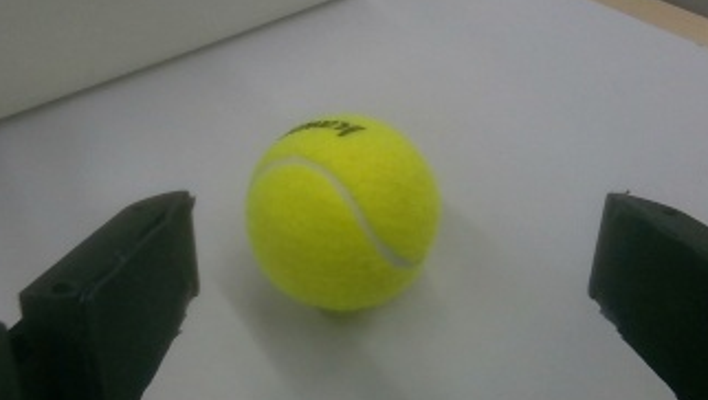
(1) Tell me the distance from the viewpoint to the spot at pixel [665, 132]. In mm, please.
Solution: The depth is 259 mm.
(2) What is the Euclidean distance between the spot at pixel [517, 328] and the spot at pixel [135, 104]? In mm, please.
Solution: They're about 219 mm apart.
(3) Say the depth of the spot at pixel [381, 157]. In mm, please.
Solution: The spot at pixel [381, 157] sits about 145 mm away.
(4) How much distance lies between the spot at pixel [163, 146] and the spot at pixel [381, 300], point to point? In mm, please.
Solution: 142 mm
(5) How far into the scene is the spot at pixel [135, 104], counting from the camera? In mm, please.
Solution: Somewhere near 256 mm.
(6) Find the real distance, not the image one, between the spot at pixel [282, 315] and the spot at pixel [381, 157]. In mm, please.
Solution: approx 76 mm
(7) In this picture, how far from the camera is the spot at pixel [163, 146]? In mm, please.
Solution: Around 236 mm.
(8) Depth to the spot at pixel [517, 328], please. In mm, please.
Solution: The depth is 183 mm.
